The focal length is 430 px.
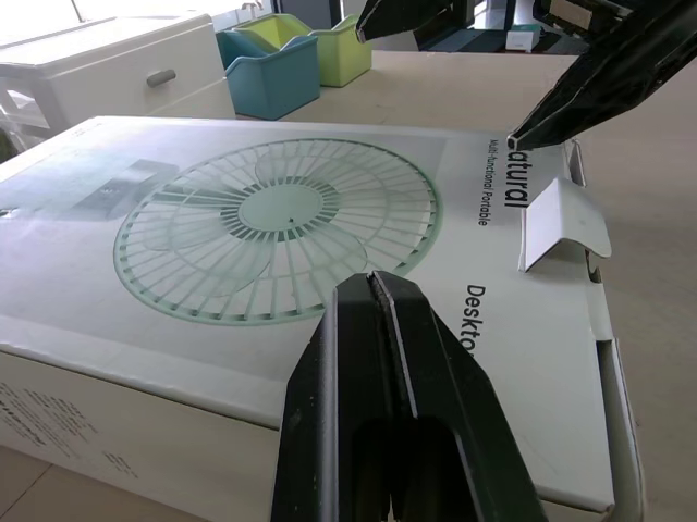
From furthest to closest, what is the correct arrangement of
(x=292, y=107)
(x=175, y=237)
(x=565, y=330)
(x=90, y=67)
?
1. (x=292, y=107)
2. (x=90, y=67)
3. (x=175, y=237)
4. (x=565, y=330)

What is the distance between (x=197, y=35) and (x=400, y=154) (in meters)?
0.306

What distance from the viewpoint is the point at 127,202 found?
161mm

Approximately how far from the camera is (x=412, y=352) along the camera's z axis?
0.066 meters

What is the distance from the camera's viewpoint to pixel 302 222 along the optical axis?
0.466 ft

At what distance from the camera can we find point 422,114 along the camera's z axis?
0.428 m

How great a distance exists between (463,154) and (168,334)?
0.125 metres

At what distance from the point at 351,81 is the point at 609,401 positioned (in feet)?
1.673

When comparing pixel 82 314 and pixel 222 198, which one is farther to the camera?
pixel 222 198

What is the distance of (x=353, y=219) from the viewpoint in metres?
0.141

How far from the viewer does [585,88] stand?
146 millimetres

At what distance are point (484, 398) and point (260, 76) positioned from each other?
16.55 inches

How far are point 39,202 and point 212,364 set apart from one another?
0.121 metres

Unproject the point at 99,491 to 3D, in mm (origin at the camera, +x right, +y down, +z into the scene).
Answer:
(-94, 88, 157)

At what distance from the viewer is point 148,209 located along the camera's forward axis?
0.510ft

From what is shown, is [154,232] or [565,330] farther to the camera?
[154,232]

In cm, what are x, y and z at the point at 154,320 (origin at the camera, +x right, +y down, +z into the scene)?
(-5.2, 1.7, 11.2)

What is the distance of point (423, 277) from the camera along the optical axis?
0.119 metres

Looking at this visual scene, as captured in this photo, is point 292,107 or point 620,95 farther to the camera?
point 292,107

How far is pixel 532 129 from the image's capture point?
158mm

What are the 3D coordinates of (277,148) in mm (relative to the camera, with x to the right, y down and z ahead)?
(-32, -47, 185)

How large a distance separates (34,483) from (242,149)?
0.156 m

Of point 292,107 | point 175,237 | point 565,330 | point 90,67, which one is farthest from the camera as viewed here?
point 292,107
